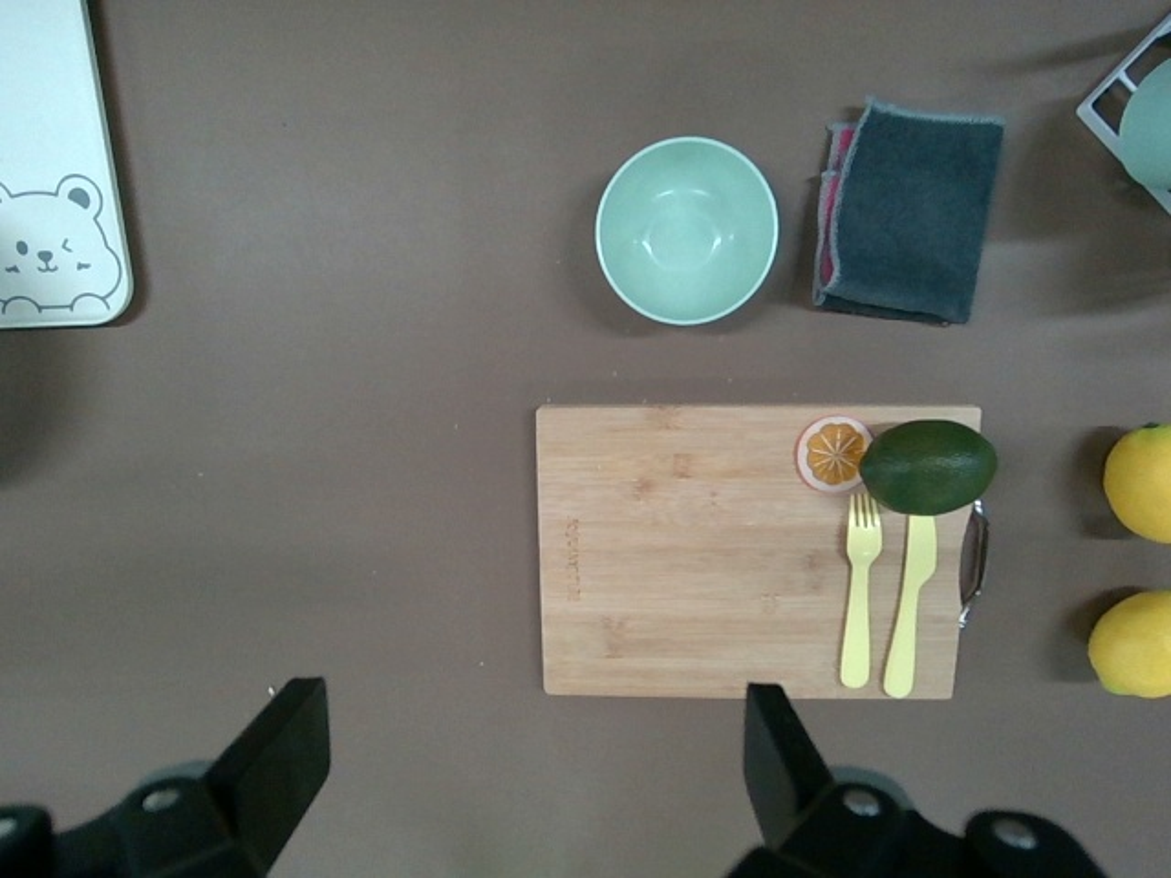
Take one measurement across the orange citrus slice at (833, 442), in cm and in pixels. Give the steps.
Physical size: about 5.6 cm
Edges: (821, 489), (841, 416)
Size in the image = sqrt((841 - 821)^2 + (489 - 416)^2) = 76 px
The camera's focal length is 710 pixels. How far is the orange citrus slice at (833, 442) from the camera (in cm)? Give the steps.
Distance from the camera = focal length * physical size / size in the image = 710 * 5.6 / 76 = 52.3 cm
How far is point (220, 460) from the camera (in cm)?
57.4
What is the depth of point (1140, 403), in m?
0.522
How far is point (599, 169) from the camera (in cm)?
51.5
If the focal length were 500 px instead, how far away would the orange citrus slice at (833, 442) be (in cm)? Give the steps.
Distance from the camera = focal length * physical size / size in the image = 500 * 5.6 / 76 = 36.8 cm
